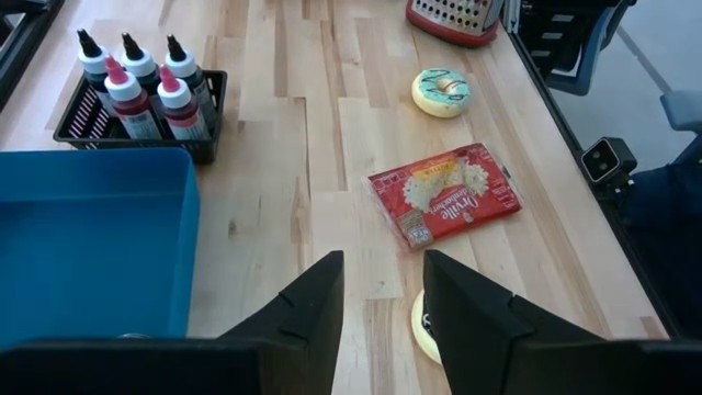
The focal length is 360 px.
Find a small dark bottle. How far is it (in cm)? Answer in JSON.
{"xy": [183, 67], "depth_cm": 35.7}
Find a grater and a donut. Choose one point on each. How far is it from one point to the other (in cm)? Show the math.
Grater: pixel (462, 21), depth ≈ 55.9 cm
Donut: pixel (440, 86), depth ≈ 49.3 cm
Difference in the image plane ≈ 13.5 cm
Depth difference = 55.9 − 49.3 = 6.6 cm
Total distance = √(difference in the image plane² + depth difference²) = √(13.5² + 6.6²) = 15.0 cm
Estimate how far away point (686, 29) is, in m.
2.12
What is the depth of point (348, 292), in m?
0.35
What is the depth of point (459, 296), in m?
0.08
